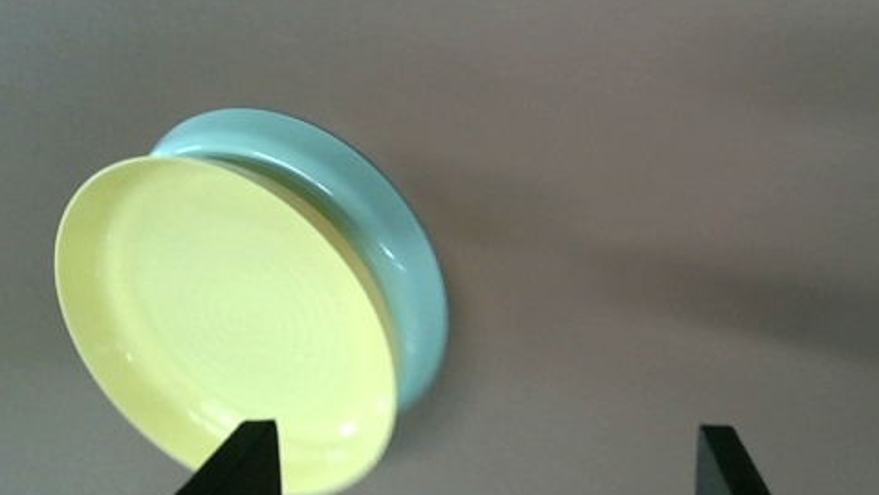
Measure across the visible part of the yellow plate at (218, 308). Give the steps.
True size ≈ 18.1 cm
Opposite edges: (88, 180), (372, 464)
Size in pixels = √((372 - 88)² + (464 - 180)²) = 402 px
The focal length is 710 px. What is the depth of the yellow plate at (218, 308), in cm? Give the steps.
Distance from the camera = focal length · true size / size in pixels = 710 · 18.1 / 402 = 32.0 cm
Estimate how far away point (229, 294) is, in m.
0.342
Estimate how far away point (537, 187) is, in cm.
29.8
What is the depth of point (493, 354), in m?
0.332
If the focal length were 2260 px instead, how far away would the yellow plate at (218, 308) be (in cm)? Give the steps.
Distance from the camera = focal length · true size / size in pixels = 2260 · 18.1 / 402 = 101.8 cm
